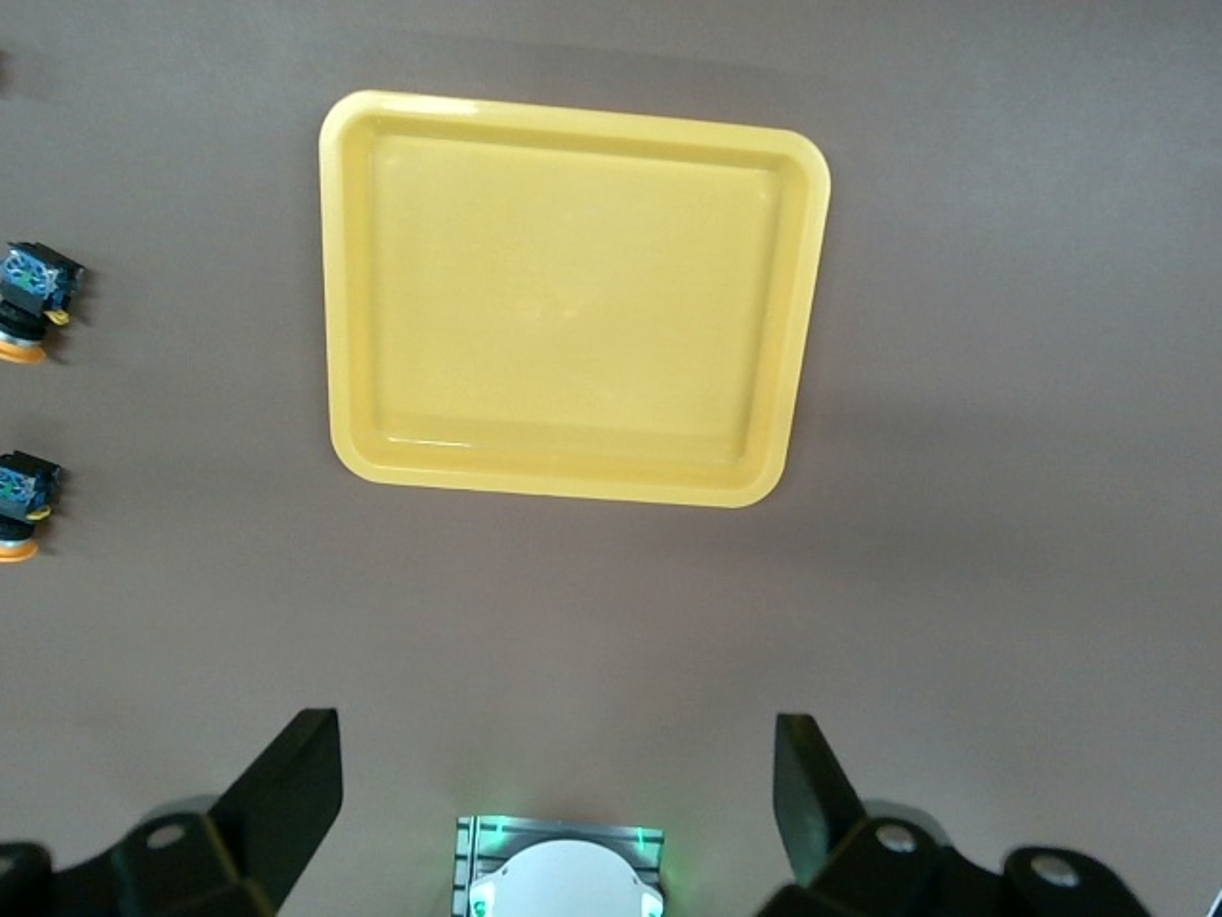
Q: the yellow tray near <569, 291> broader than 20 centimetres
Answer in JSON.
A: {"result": true}
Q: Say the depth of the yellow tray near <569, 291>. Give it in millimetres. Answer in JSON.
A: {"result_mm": 530}
